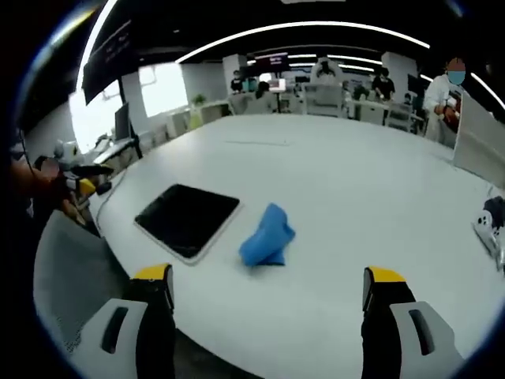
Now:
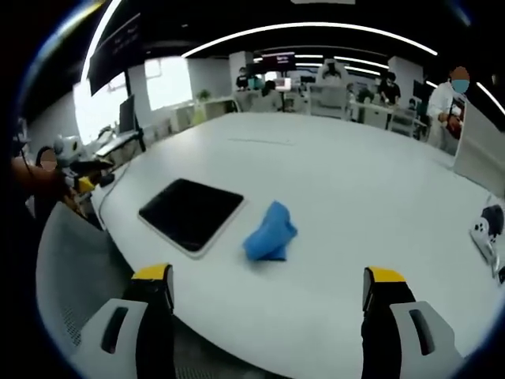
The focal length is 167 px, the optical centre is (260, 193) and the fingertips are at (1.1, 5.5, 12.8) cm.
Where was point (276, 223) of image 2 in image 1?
[274, 226]
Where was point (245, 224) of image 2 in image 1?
[241, 228]
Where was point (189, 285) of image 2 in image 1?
[186, 291]
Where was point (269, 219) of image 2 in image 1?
[266, 223]
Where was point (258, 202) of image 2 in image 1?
[254, 205]
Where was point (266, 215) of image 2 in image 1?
[263, 219]
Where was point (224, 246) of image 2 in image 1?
[221, 252]
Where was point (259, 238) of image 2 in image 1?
[257, 242]
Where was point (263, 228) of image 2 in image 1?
[260, 232]
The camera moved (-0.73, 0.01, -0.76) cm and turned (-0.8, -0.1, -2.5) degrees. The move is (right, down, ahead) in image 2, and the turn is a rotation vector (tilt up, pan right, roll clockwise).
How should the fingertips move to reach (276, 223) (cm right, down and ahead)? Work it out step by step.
In image 1: (274, 226)
Lens distortion: small
Corrected for the turn = (274, 226) rotated by (0.8, 0.1, 2.5) degrees = (273, 224)
Disparity in x = 273 - 276 = -3 px, too small to triangulate
Estimated depth ≈ 24.3 cm
Right of the camera = (x - centre x) × depth / focal length = (276 - 260) × 24.3 / 167 = 2.3 cm
Down from the camera = (y - centre y) × depth / focal length = (223 - 193) × 24.3 / 167 = 4.4 cm
Offset = (right, down, depth) - fingertips = (2.3, 4.4, 24.3) - (1.1, 5.5, 12.8) = (1.2, -1.1, 11.5) cm
Is that point where the fingertips would close? no
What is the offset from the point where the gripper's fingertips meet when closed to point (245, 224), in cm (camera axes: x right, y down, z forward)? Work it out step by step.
In image 1: (241, 228)
Lens distortion: small
Corrected for the turn = (241, 228) rotated by (0.8, 0.1, 2.5) degrees = (240, 225)
Disparity in x = 240 - 245 = -5 px, too small to triangulate
Estimated depth ≈ 28.7 cm
Right of the camera ≈ -2.8 cm
Down from the camera ≈ 5.5 cm
Offset = (right, down, depth) - fingertips = (-2.8, 5.5, 28.7) - (1.1, 5.5, 12.8) = (-3.9, 0.0, 15.9) cm
Is that point where the fingertips would close? no
